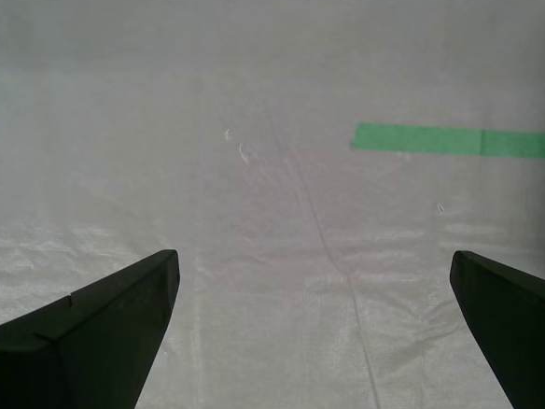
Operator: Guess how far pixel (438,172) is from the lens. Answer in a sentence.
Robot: I'd say 26 cm.
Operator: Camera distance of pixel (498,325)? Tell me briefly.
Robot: Close to 8 cm.
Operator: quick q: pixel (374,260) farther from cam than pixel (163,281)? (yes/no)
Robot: yes
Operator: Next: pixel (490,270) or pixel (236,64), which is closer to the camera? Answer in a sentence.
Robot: Pixel (490,270) is nearer.
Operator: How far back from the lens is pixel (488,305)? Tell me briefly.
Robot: Somewhere near 9 cm.
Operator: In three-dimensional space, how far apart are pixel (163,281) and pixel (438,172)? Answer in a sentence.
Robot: I'd say 23 cm.
